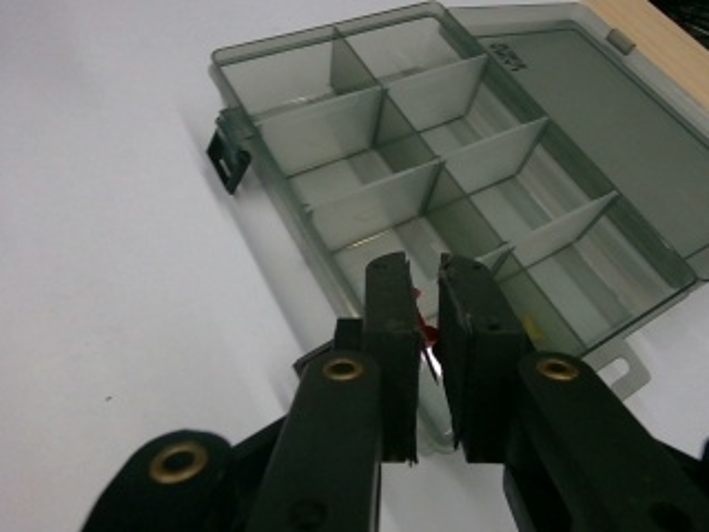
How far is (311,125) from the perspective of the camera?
0.714 feet

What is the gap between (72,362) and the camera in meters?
0.19

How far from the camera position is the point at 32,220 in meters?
0.22

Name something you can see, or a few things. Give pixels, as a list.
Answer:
- small red pin (424, 329)

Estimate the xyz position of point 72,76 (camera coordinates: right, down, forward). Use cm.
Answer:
(-14.9, -10.0, 26.2)

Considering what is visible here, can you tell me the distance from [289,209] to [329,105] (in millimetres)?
53

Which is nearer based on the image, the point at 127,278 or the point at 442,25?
the point at 127,278

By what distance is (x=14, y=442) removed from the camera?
0.573 ft

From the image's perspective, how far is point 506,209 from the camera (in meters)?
0.24

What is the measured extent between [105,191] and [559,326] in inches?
8.09

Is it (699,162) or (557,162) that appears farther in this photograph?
(699,162)

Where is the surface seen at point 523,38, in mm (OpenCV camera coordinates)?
(108, -144, 298)

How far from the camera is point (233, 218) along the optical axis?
0.745ft

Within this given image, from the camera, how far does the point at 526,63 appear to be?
289mm

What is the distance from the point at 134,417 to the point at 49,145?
14.4cm

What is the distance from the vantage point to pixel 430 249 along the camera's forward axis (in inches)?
8.92

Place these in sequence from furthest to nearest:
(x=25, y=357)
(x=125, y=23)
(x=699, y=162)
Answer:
(x=125, y=23)
(x=699, y=162)
(x=25, y=357)

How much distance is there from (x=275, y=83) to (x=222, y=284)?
0.11 m
